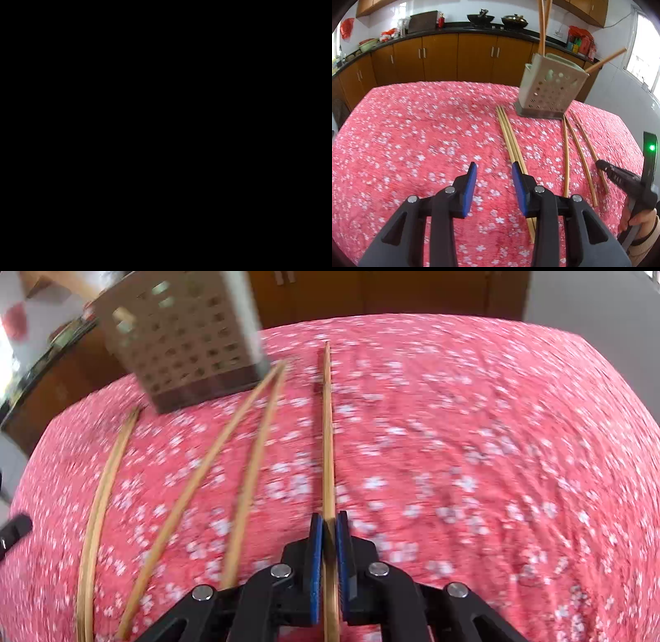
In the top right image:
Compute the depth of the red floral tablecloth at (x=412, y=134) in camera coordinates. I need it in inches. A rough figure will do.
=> 8 in
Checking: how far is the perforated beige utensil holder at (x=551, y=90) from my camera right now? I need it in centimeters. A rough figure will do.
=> 23 cm
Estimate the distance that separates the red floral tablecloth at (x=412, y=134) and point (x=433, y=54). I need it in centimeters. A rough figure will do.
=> 123 cm
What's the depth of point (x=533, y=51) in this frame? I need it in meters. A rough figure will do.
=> 1.12 m
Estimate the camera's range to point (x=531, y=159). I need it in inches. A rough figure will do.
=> 8 in
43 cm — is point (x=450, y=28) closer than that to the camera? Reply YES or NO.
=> NO
